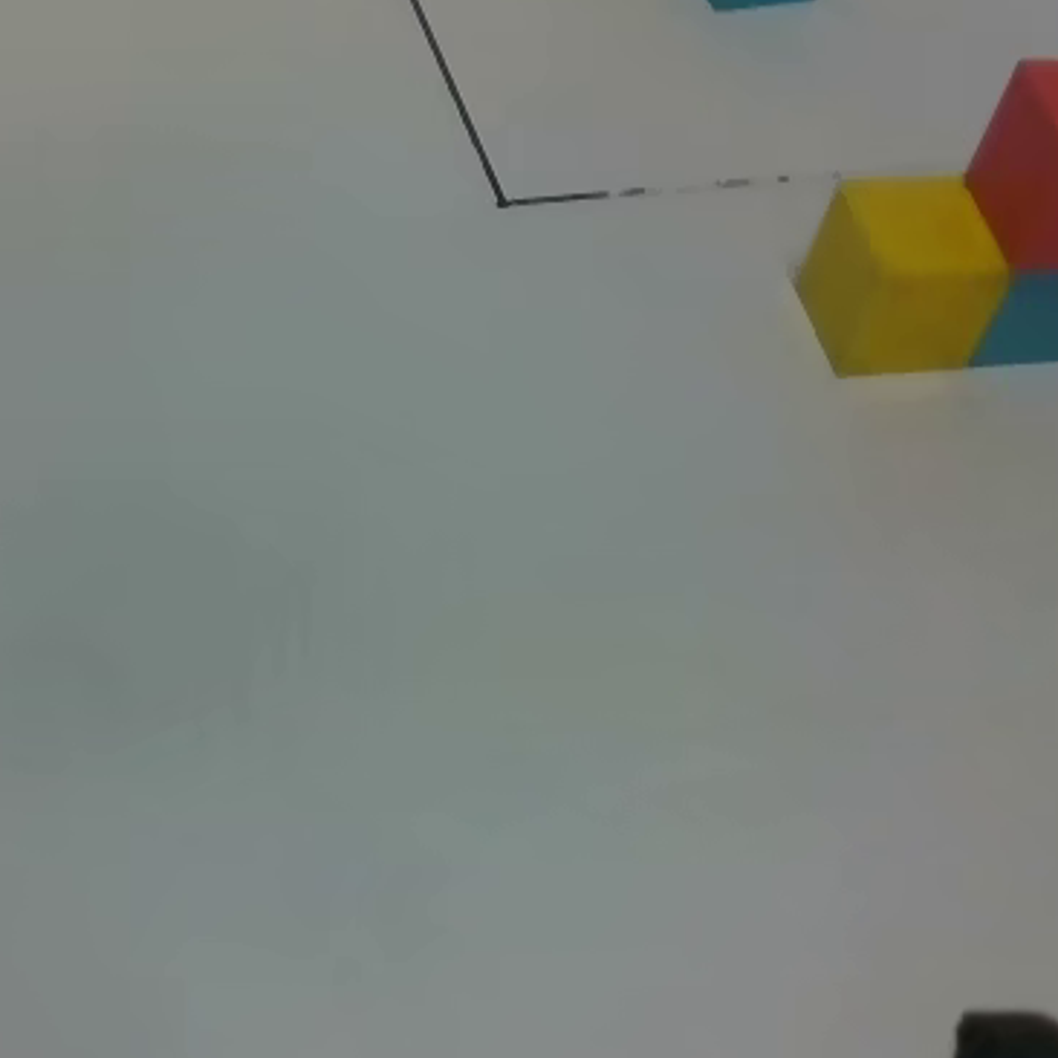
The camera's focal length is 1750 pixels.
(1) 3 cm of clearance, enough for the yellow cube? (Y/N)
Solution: N
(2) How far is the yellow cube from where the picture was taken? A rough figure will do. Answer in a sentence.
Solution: Measured from the camera, the yellow cube is 48 cm away.
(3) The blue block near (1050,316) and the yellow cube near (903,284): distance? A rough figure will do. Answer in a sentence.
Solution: The straight-line distance between the blue block near (1050,316) and the yellow cube near (903,284) is 5 cm.
